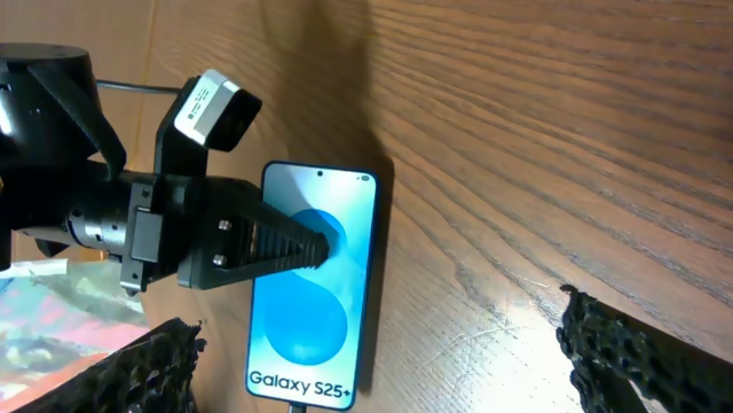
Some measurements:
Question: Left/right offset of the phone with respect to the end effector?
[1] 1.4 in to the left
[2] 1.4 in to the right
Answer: [1]

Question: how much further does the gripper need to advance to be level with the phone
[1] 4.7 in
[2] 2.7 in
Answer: [1]

